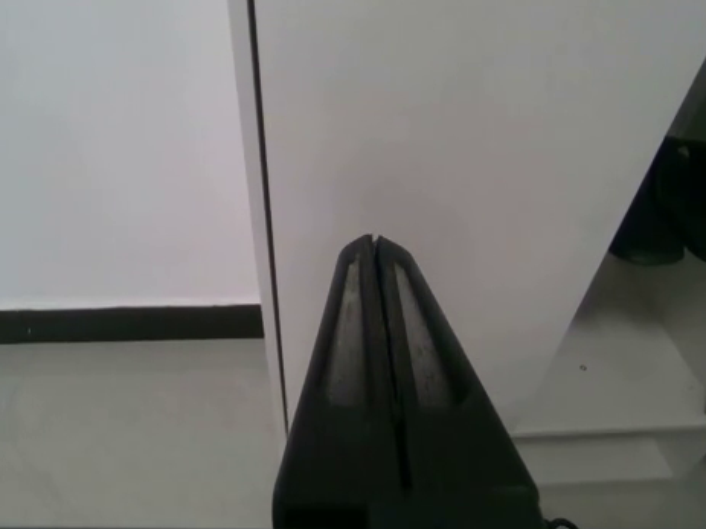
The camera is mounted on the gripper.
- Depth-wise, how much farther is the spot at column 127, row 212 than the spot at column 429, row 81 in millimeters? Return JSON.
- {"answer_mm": 394}
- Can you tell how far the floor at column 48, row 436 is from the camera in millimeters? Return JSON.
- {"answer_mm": 716}
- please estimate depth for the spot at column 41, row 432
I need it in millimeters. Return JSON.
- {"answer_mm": 720}
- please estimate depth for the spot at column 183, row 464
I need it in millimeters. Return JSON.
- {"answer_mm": 703}
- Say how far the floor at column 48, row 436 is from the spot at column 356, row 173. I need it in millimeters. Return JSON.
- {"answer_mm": 675}
